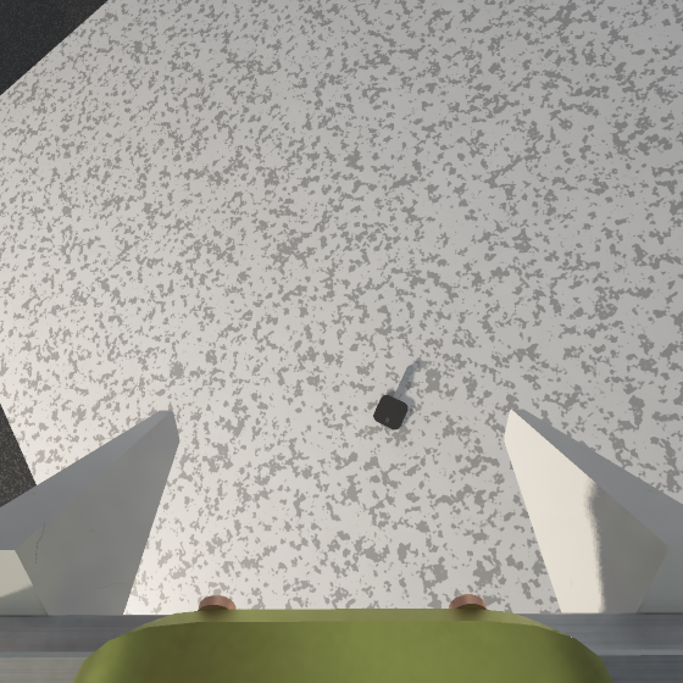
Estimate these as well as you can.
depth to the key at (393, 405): 351 mm
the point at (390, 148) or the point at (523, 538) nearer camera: the point at (523, 538)
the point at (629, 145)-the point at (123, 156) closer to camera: the point at (629, 145)
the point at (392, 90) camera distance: 412 mm
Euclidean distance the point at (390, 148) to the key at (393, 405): 240 mm
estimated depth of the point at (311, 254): 397 mm
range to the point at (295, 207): 410 mm
